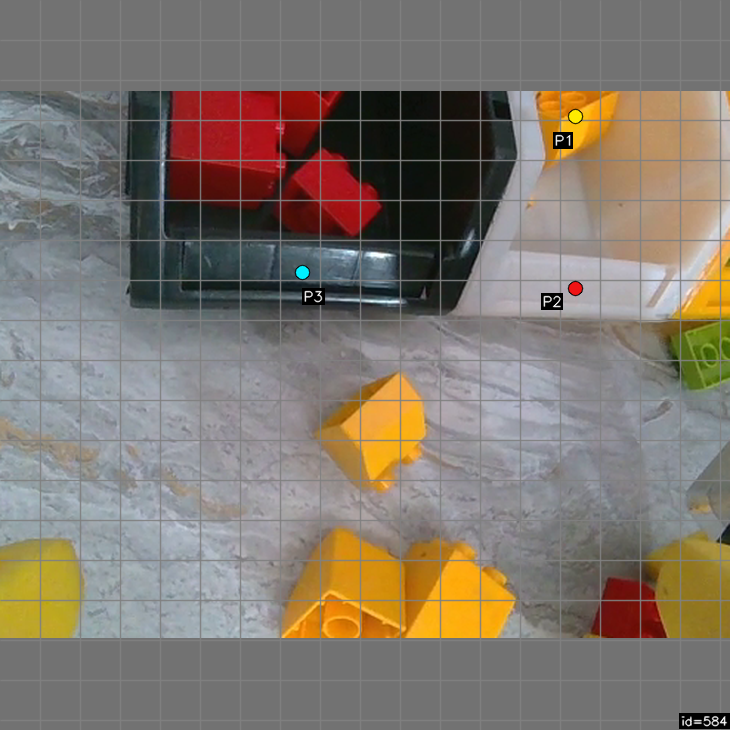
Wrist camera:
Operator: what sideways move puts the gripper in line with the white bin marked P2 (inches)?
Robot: Right by 3.5 inches.
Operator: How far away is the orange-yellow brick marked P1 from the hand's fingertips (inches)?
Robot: Approximately 9.9 inches.
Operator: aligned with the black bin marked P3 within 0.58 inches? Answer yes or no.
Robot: No.
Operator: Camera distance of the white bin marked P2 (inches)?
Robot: Approximately 9.7 inches.
